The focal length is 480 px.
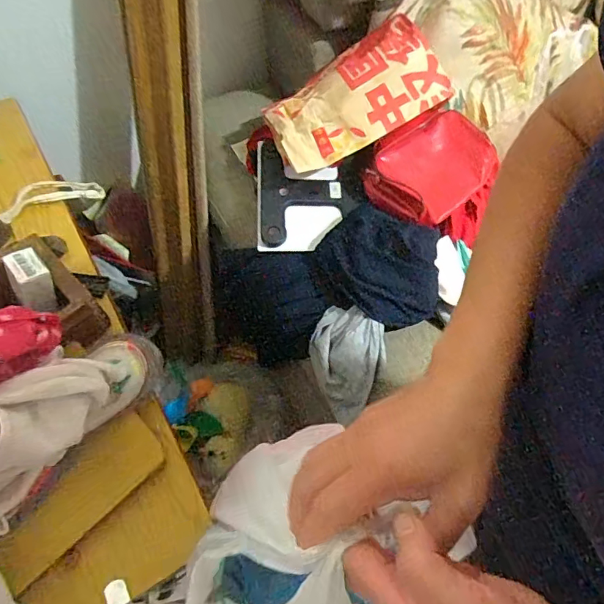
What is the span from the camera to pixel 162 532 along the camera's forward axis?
0.50 m

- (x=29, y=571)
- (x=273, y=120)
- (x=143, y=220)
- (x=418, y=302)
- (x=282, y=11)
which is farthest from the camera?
(x=143, y=220)

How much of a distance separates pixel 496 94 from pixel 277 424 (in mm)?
895

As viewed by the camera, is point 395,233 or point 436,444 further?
point 395,233

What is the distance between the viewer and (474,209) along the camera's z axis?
3.080 feet

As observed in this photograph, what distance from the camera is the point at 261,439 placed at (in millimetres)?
1129

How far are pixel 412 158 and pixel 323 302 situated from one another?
32.8 centimetres

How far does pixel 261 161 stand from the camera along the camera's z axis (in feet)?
3.08

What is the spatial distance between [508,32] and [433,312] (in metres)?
0.66

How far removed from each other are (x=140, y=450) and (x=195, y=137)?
740 mm

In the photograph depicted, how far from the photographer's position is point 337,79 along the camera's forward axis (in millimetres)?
868

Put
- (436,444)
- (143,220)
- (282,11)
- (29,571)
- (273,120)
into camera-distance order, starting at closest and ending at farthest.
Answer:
1. (436,444)
2. (29,571)
3. (273,120)
4. (282,11)
5. (143,220)

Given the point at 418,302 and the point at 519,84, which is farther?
the point at 519,84

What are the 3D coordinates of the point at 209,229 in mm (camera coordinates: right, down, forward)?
(-203, -162, 1066)

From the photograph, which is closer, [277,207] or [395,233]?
[395,233]

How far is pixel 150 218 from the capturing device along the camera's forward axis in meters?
1.18

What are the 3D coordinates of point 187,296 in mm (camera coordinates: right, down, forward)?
(-296, -16, 1264)

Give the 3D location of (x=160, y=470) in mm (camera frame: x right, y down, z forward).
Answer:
(-147, 176, 517)

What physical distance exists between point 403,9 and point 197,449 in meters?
0.99

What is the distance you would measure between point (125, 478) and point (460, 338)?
38.7 cm

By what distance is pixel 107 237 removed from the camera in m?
1.19

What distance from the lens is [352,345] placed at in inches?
29.69

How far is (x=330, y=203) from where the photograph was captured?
91.1 cm
